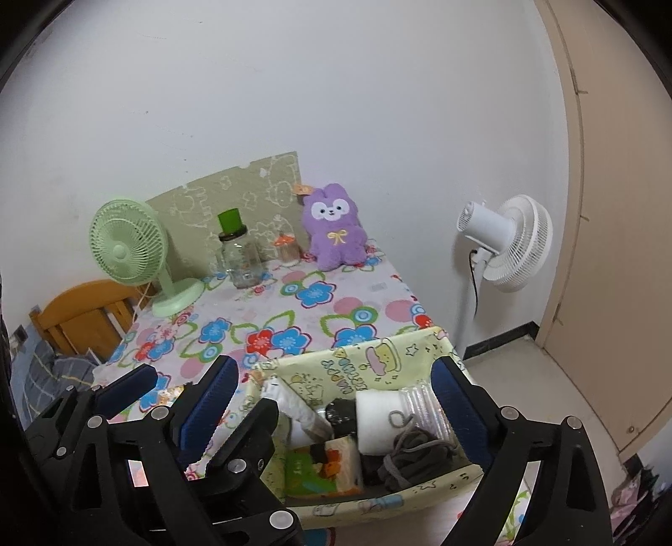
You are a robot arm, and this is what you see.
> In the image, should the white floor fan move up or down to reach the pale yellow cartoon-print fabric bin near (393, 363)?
Down
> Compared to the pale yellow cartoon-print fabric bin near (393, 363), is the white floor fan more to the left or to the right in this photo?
Right
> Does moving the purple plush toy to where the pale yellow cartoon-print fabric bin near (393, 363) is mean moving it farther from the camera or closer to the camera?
Closer
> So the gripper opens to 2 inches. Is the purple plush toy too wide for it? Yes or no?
Yes
